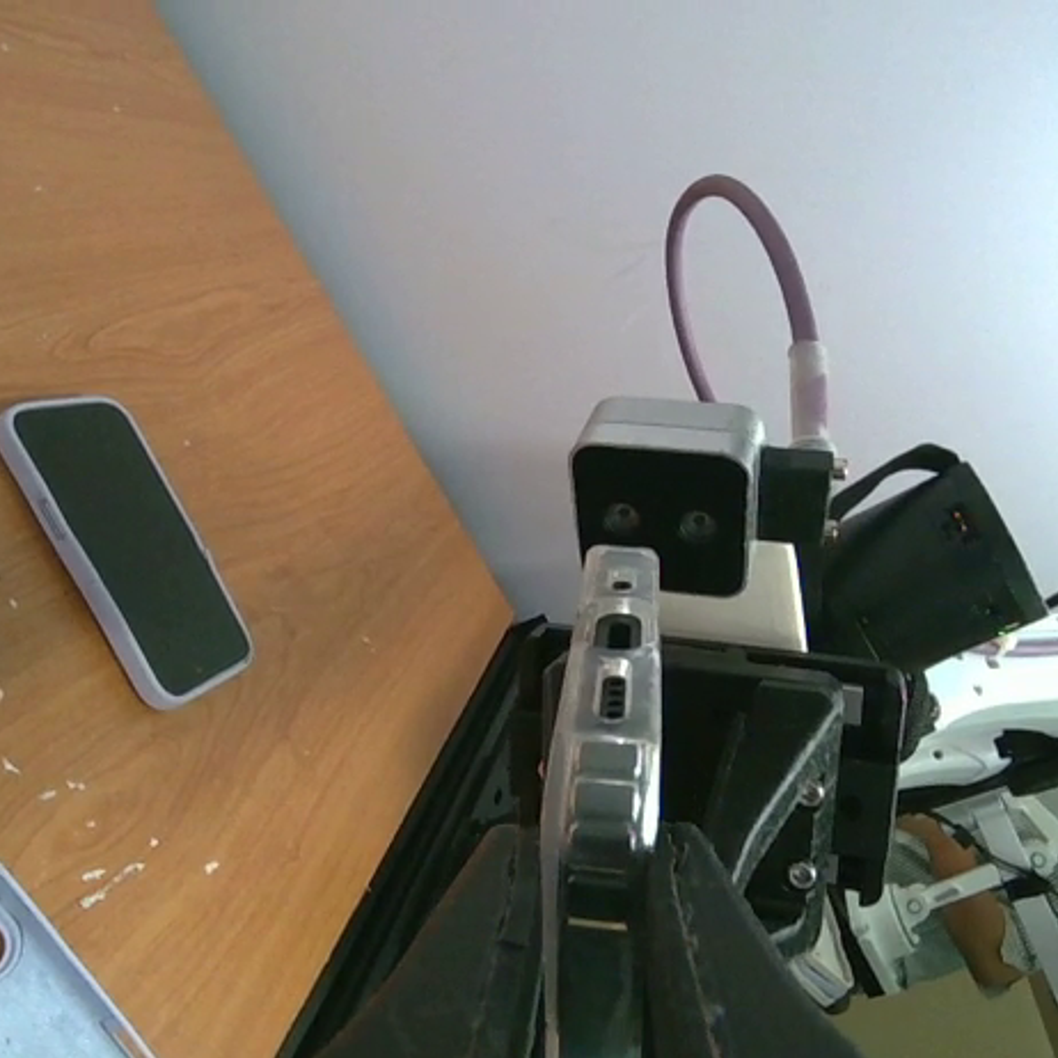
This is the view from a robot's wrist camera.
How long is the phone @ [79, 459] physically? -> That's around 0.153 metres.
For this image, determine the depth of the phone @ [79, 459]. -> 0.409 metres from the camera.
